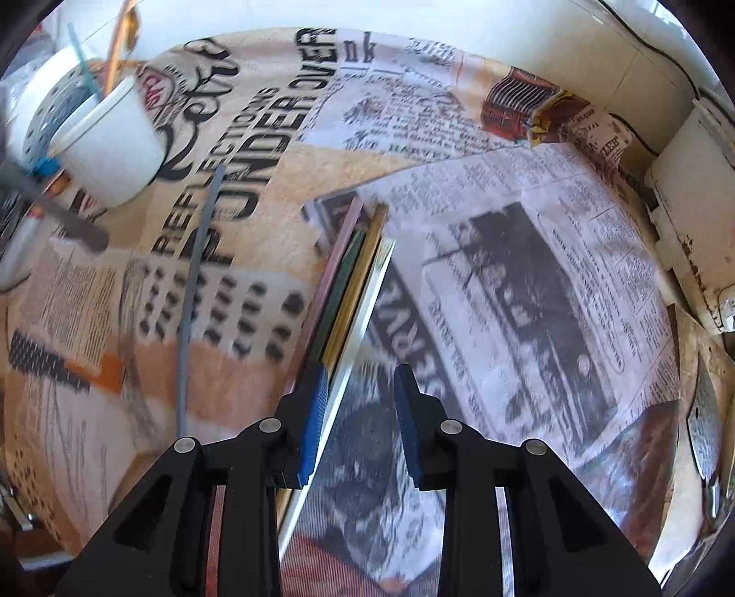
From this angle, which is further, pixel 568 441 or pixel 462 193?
pixel 462 193

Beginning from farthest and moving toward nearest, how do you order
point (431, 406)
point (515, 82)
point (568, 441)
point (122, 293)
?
point (515, 82) → point (122, 293) → point (568, 441) → point (431, 406)

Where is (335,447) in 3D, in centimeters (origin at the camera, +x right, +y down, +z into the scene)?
(-1.2, 6.8, 12.1)

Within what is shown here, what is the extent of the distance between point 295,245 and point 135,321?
0.379ft

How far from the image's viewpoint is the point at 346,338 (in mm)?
139

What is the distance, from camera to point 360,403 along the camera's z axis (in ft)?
0.42

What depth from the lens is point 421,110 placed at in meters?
0.21

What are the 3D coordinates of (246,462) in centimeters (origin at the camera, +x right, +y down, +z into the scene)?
(-2.9, 4.1, 6.0)

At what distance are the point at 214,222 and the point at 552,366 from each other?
22.8 cm

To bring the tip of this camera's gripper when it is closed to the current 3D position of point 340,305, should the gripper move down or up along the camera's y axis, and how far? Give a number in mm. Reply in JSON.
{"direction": "up", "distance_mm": 36}

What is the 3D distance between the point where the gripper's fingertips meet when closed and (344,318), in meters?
0.03

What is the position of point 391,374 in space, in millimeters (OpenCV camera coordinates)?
(15, 34, 134)

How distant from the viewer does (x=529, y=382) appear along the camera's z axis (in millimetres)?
133

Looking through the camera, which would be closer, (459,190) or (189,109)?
(459,190)

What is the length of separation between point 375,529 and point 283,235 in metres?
0.17

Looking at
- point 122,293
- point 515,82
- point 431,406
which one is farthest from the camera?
point 515,82

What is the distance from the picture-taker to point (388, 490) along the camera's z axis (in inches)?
4.50

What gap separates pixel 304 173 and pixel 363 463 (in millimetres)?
179

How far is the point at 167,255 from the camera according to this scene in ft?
0.51

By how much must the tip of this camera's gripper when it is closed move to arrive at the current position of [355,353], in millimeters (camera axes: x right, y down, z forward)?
(-3, -12, 8)

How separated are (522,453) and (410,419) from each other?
0.124 feet

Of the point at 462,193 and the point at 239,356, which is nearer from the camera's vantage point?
the point at 239,356

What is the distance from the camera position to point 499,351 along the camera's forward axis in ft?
0.45

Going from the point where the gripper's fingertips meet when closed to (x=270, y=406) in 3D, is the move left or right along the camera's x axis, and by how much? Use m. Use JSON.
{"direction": "left", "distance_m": 0.045}

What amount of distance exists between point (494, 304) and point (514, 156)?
15.1 centimetres

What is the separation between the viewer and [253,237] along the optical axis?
0.521 ft

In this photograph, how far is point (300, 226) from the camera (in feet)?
0.53
